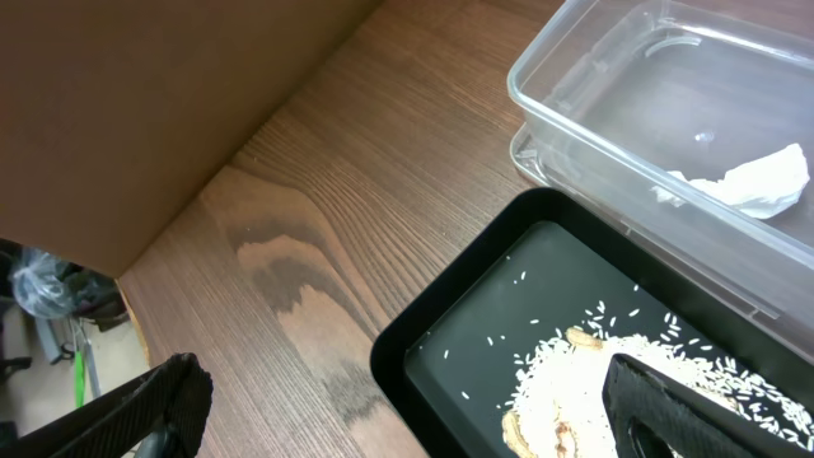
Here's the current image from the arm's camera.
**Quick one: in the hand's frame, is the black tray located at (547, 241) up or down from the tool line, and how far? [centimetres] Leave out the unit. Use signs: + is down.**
8

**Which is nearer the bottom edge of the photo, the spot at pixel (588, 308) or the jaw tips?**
The jaw tips

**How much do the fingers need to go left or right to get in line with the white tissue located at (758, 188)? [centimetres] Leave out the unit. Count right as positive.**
21

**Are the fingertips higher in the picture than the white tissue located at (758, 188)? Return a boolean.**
False

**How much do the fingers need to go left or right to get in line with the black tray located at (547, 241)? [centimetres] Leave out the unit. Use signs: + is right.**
11

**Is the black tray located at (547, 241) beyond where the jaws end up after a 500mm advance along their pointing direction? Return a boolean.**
False

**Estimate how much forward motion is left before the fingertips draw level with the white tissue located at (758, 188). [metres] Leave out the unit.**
0.16

